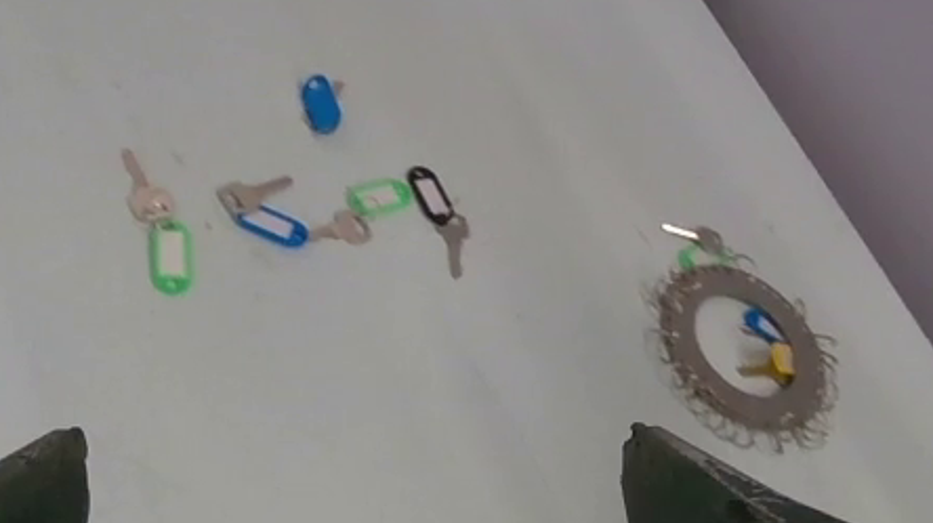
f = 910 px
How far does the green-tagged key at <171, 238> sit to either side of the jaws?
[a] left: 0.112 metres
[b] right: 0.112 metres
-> a
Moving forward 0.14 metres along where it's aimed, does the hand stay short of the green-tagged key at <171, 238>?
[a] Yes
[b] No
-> a
